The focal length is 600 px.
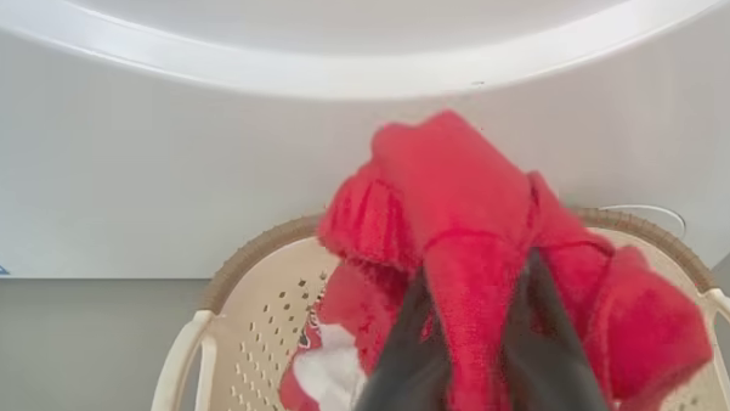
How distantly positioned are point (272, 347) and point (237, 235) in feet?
0.250

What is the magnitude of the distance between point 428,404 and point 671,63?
250 mm

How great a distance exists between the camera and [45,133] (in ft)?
1.059

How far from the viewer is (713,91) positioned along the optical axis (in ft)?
0.897

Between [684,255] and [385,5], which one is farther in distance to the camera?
[684,255]

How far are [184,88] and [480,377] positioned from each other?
249 millimetres

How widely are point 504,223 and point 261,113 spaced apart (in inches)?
9.03

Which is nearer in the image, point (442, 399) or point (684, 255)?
point (442, 399)

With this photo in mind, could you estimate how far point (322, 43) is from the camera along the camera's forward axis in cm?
28.5

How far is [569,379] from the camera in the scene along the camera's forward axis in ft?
0.226

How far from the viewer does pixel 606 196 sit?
1.167 feet

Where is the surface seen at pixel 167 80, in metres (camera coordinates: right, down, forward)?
(-0.087, -0.056, 0.288)

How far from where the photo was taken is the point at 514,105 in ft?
0.950

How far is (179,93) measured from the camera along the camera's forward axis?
29.5 cm

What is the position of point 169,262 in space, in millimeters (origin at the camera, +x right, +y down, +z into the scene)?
(-132, 40, 441)

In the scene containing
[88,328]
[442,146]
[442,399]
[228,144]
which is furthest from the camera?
[88,328]

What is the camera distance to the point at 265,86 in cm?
29.2

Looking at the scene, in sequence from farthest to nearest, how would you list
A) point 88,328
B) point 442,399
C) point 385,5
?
point 88,328 → point 385,5 → point 442,399

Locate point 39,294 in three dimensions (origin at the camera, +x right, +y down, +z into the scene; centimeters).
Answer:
(-23.8, 6.7, 48.8)

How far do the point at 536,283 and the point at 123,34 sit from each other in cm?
24.8

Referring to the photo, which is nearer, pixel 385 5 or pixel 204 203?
pixel 385 5

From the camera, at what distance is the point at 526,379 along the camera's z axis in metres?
0.071

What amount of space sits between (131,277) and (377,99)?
27.1 centimetres
